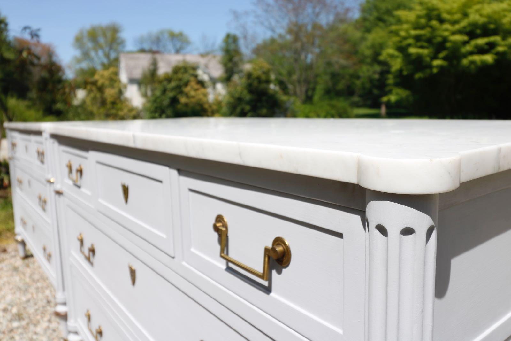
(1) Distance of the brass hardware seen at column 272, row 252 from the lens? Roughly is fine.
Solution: Approximately 62 centimetres.
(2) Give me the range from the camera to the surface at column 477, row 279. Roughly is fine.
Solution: Approximately 62 centimetres.
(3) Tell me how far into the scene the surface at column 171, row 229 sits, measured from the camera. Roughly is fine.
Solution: Approximately 66 centimetres.
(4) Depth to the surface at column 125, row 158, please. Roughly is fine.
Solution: Approximately 68 centimetres.
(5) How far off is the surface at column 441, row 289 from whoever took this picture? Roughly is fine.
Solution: Approximately 61 centimetres.
